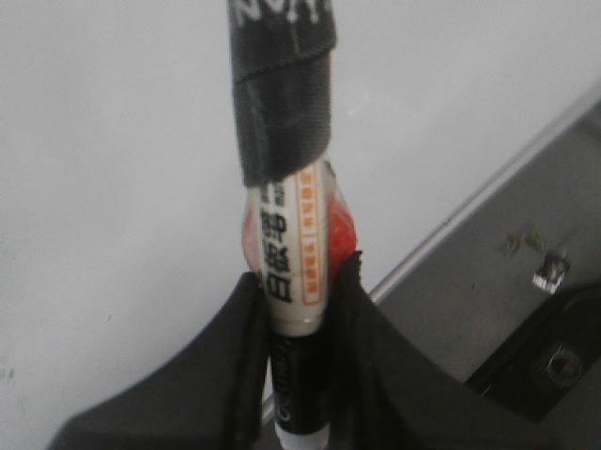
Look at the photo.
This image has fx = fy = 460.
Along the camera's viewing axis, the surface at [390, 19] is 10.5 in out.
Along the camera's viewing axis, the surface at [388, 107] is 11.5 in out.
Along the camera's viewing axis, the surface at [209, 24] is 8.8 in out.
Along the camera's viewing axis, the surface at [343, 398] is 3.7 in out.
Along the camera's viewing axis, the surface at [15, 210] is 8.4 in out.
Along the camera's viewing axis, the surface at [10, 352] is 9.4 in out.
